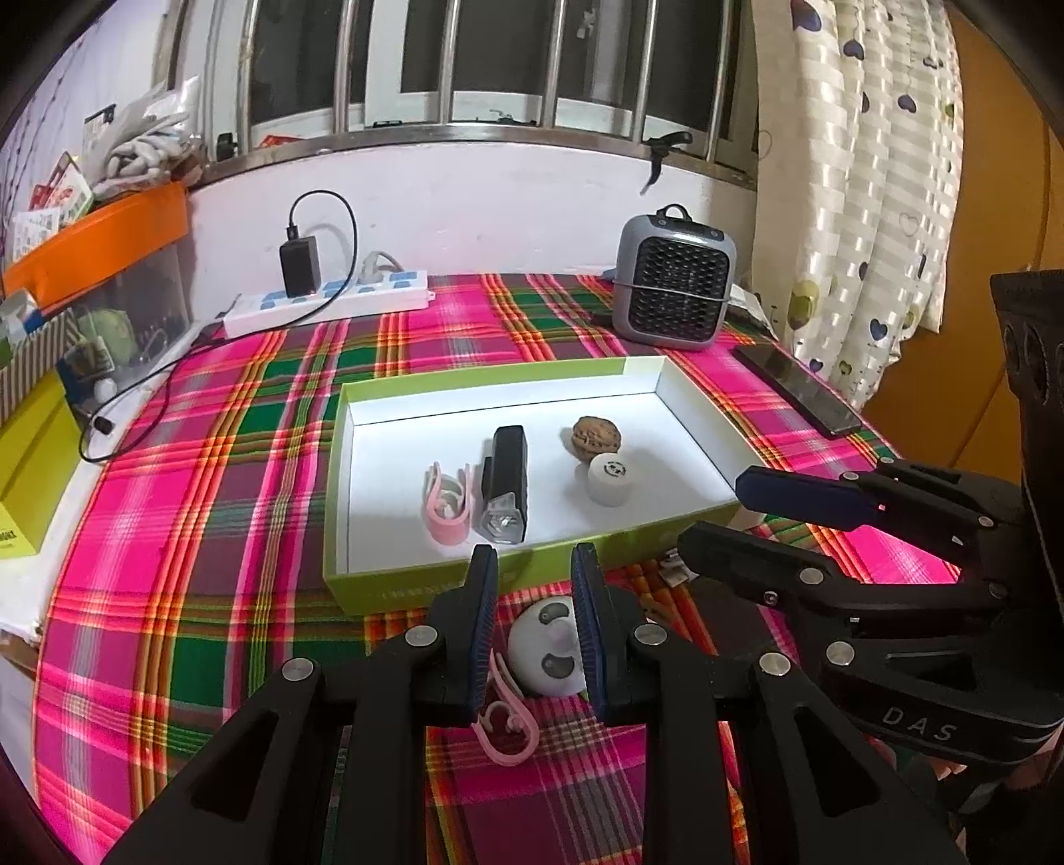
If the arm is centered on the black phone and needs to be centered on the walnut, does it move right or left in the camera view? Left
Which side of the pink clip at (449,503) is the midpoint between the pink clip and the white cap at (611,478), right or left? Right
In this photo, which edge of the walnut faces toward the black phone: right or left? Right
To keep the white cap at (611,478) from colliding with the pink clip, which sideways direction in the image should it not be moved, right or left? Left
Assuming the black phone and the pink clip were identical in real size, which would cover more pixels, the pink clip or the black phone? The pink clip
